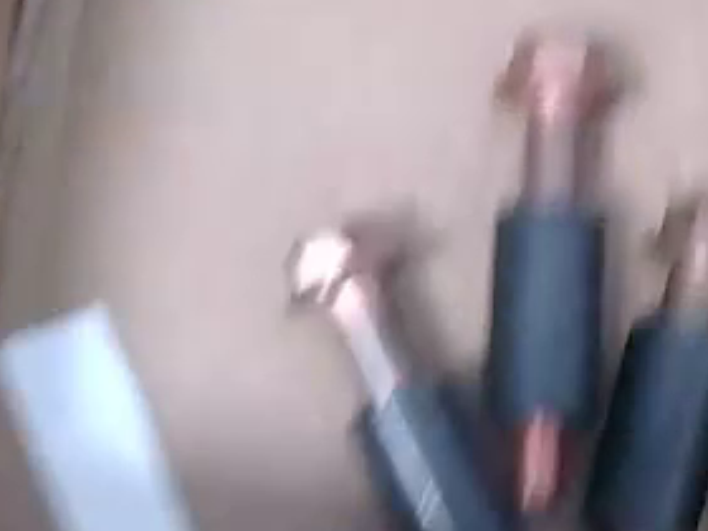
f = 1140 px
depth of the white paper slip located at column 92, row 451
[cm] Return JSON. -> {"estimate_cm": 18.7}
How far from the camera would you say point column 696, row 410 is (cm)? Return JSON. -> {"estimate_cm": 16.9}
how far between the white paper slip located at column 92, row 451 and point column 696, row 410
[cm] Return JSON. -> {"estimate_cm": 9.6}
Say how far point column 633, row 102 is from point column 127, row 132. [cm] Return JSON. -> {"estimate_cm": 8.5}
What depth does the camera see point column 127, row 132 at (cm)? Return JSON. -> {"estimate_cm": 19.8}
What is the distance between point column 628, row 410 and point column 658, row 218, measured point to point (cm)? Return JSON. -> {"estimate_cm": 3.7}
What's the z-distance of point column 628, row 410 from the camera (cm)? Return JSON. -> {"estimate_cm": 17.2}
How far away from the viewer does point column 319, row 69 sit (cm)? Return JSON. -> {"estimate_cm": 19.9}
